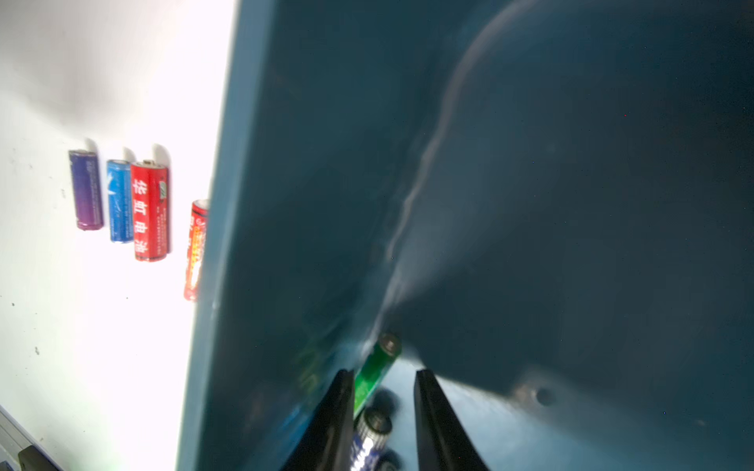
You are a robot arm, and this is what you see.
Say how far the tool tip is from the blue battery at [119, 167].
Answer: 6.4 in in a straight line.
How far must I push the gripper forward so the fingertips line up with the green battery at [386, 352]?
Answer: 0.3 in in the pointing direction.
